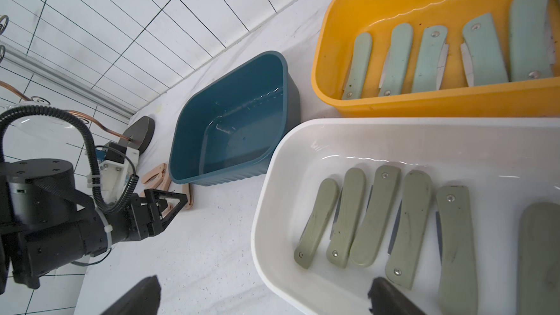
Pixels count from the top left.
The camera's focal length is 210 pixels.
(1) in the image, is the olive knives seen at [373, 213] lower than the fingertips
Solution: No.
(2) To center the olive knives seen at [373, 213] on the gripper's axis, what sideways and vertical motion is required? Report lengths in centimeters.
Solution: Right 10.9 centimeters, down 4.7 centimeters.
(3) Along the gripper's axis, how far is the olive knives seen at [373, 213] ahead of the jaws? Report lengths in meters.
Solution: 0.110 meters.
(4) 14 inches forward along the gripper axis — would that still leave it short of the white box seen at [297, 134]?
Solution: No.
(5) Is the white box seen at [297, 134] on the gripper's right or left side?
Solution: Right.
